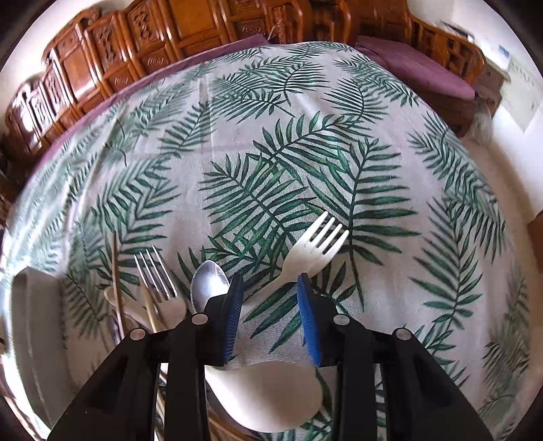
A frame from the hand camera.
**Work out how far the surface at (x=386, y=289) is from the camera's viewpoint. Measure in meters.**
0.118 m.

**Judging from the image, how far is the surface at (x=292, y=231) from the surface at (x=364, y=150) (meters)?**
0.102 m.

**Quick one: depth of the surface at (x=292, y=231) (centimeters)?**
14.3 cm.

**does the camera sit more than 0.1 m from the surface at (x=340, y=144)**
Yes.

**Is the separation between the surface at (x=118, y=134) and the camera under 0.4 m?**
Yes.

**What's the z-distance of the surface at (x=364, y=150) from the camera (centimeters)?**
16.4 cm.

